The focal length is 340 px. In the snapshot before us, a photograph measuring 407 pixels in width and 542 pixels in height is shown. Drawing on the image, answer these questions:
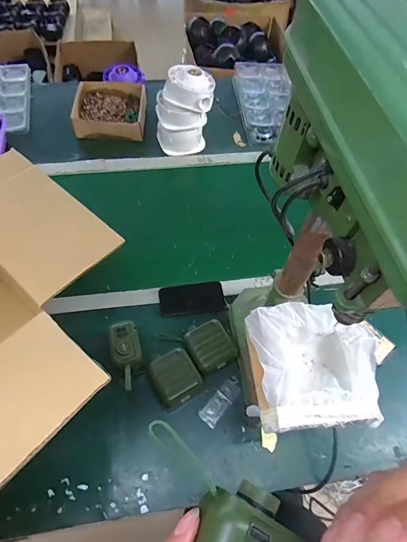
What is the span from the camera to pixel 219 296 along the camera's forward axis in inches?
30.93

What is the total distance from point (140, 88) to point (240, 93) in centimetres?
34.1

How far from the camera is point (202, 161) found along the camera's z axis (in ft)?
3.402

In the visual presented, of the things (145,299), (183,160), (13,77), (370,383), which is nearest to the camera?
(370,383)

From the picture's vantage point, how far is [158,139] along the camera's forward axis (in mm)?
1074

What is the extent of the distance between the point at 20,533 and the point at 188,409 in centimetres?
32.8

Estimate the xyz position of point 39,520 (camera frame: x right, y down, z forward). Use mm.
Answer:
(-272, 413, 565)

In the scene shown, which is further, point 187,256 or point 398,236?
point 187,256

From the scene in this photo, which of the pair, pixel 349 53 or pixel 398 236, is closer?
pixel 398 236

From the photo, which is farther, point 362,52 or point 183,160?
point 183,160

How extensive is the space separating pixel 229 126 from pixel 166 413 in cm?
89.8

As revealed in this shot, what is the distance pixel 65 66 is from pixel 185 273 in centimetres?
162.3

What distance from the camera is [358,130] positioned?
27.5 cm

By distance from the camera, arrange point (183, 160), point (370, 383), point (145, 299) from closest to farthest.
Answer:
point (370, 383)
point (145, 299)
point (183, 160)

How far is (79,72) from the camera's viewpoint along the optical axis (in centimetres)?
185.6

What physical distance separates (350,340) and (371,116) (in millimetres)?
360

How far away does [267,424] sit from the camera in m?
0.491

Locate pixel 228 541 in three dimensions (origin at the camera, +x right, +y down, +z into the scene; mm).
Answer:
(13, 142, 179)

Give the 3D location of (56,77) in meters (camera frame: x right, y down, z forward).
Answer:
(-0.773, -1.018, 1.795)

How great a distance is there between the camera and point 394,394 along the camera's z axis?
2.354 ft

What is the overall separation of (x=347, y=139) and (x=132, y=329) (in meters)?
0.508

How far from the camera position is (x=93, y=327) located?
70.7 cm

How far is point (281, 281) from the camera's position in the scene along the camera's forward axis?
607 millimetres
